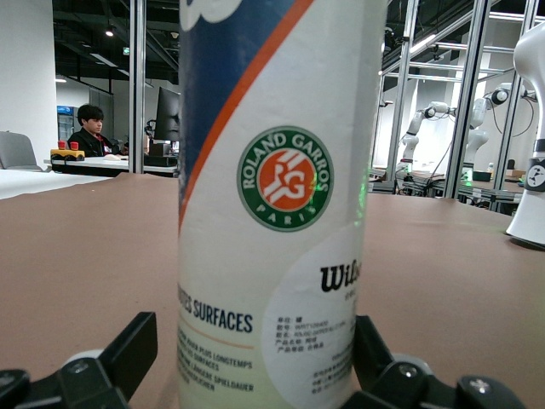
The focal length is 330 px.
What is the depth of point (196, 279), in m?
0.115
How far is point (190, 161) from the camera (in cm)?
11.1
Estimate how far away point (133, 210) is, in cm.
62.0
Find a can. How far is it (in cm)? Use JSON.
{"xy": [278, 74], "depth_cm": 9.8}
